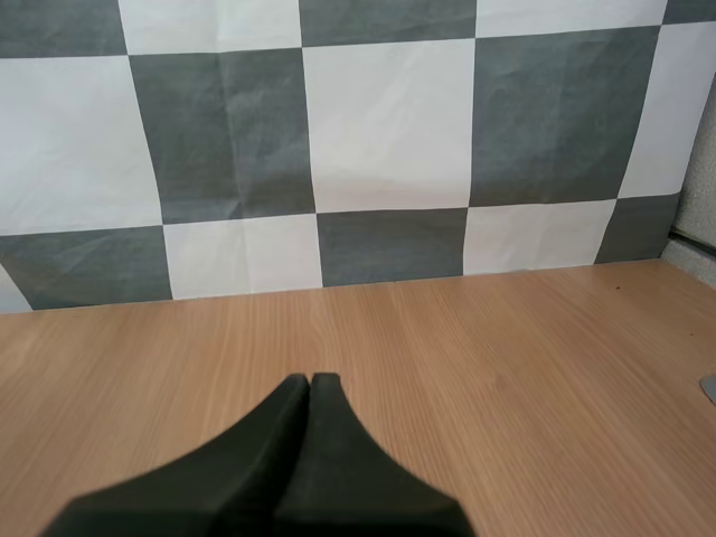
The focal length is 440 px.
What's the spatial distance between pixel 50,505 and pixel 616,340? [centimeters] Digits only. 43.6
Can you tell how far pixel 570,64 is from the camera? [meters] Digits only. 0.400
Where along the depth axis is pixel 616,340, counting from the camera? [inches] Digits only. 15.0
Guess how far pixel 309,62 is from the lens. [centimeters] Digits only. 39.9
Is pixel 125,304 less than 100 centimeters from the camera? Yes
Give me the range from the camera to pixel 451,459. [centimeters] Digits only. 27.6
